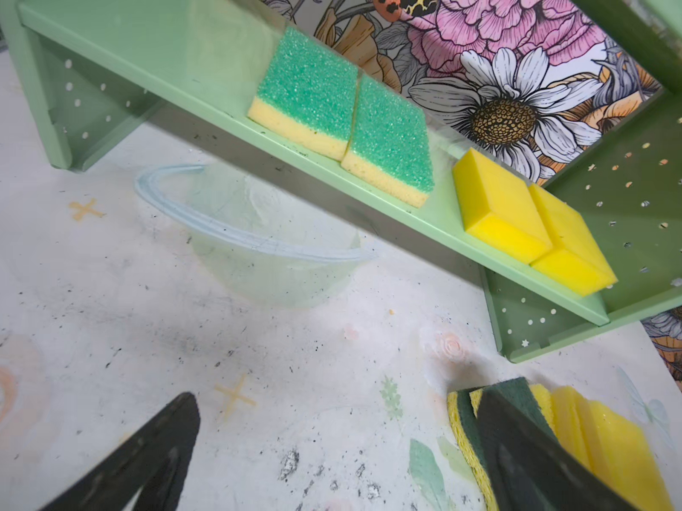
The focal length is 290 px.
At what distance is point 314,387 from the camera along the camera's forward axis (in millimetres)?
245

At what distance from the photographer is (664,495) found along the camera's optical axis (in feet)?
0.91

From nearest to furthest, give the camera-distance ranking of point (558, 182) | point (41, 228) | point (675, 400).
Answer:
point (41, 228) → point (558, 182) → point (675, 400)

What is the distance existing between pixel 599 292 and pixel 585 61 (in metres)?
0.34

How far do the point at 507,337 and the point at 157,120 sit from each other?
48.7 cm

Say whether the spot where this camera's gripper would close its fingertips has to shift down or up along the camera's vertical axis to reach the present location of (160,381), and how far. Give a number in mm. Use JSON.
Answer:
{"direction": "down", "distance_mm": 33}

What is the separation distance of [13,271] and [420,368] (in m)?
0.34

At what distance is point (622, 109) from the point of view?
459mm

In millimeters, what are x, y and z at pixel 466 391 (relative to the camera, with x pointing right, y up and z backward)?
(123, -124, -286)

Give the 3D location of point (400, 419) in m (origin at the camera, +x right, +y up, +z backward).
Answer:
(0.053, -0.139, -0.266)

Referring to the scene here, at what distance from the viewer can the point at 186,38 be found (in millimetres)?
198

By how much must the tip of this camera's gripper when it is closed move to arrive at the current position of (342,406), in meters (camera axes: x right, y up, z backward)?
(0.002, -0.072, -0.152)

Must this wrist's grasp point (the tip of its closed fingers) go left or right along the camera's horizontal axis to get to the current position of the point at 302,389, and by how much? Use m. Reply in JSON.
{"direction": "left", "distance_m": 0.031}

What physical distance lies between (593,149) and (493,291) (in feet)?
0.67

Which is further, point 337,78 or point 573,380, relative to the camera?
point 573,380

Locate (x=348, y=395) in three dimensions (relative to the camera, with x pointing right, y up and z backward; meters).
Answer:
(0.007, -0.114, -0.256)

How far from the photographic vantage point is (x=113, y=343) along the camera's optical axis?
0.20m

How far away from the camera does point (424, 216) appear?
0.22 m

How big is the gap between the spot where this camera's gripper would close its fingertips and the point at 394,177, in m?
0.15

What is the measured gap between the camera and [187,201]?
0.917ft

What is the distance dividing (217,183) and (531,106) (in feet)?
1.67

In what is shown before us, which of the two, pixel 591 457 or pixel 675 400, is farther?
pixel 675 400

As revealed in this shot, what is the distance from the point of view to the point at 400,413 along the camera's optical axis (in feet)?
0.88

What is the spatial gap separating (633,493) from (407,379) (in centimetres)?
20.9

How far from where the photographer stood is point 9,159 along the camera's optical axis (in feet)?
0.74

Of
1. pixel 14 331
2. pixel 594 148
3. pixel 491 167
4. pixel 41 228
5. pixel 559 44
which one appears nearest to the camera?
pixel 14 331

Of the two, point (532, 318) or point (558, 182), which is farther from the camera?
point (558, 182)
